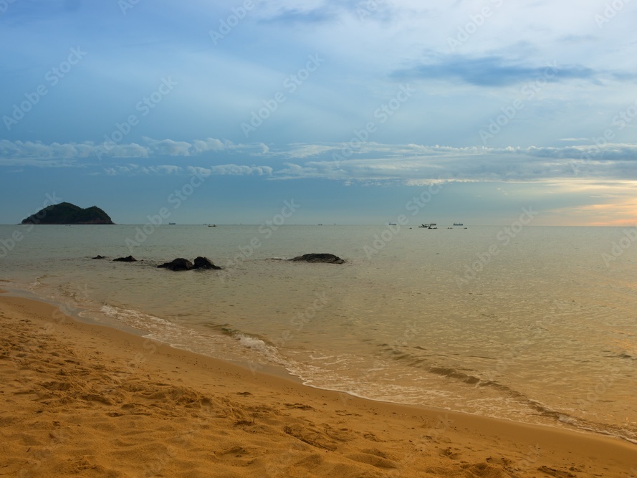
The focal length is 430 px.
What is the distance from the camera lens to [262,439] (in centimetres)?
615

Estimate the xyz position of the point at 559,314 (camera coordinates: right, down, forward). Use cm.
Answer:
(1027, 321, 1821)

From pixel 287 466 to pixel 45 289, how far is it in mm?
23942

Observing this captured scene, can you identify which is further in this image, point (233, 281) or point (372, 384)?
point (233, 281)

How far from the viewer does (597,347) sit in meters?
13.2

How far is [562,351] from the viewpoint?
12711mm

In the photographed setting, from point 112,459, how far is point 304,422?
2.90 meters

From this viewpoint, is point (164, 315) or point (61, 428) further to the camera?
point (164, 315)

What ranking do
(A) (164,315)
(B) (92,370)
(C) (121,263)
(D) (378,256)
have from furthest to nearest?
1. (D) (378,256)
2. (C) (121,263)
3. (A) (164,315)
4. (B) (92,370)

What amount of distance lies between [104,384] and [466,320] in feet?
43.4

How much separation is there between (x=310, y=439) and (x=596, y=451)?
4647 mm

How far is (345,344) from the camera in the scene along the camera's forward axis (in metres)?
13.7

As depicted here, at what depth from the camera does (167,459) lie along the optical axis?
5.33 meters

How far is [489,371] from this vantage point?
432 inches

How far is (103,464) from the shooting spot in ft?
16.6

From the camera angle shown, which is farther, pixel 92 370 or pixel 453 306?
pixel 453 306

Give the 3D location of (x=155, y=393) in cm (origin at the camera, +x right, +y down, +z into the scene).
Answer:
(-296, 279, 785)

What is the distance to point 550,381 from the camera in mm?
10225

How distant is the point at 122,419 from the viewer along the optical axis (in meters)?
6.44

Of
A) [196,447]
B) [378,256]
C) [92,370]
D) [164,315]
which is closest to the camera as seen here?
[196,447]

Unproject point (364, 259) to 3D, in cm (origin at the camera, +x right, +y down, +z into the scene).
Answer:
(510, 225, 4775)

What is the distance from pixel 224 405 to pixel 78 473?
9.37 ft

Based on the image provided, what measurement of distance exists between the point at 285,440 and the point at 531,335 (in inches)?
453
